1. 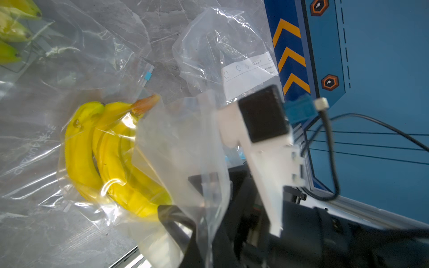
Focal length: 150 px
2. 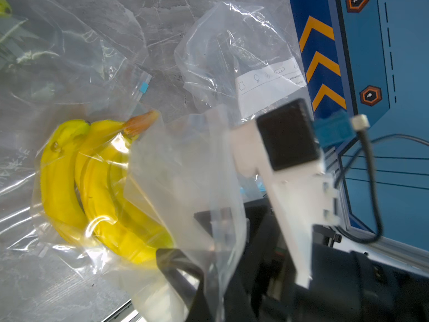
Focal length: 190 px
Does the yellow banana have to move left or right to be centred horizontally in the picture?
right
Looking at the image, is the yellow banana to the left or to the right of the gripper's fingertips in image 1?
left
